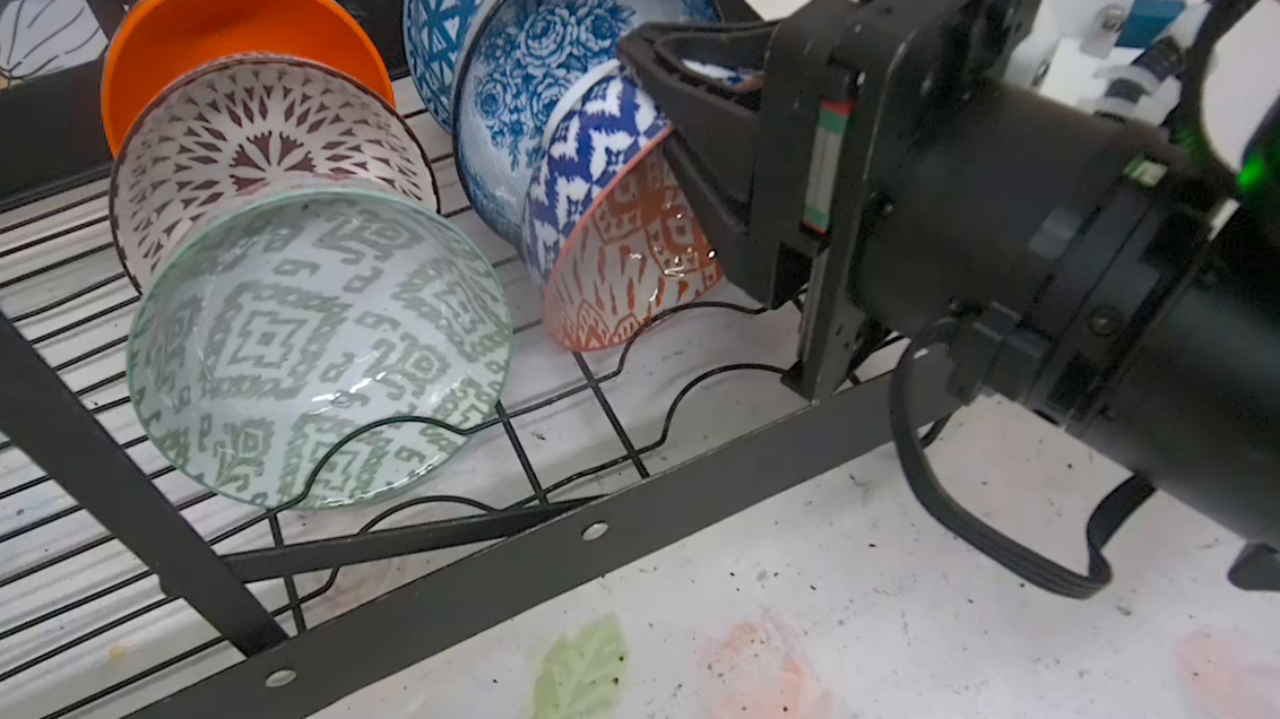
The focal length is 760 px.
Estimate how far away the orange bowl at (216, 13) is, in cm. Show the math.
Actual size ≈ 9.5 cm
Edges: (103, 70), (358, 23)
Apparent size = √((358 − 103)² + (70 − 23)²) = 259 px
Distance from the camera = focal length × actual size ÷ apparent size = 760 × 9.5 ÷ 259 = 27.9 cm
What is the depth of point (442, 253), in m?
0.25
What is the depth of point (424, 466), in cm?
29.4
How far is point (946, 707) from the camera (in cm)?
25.4
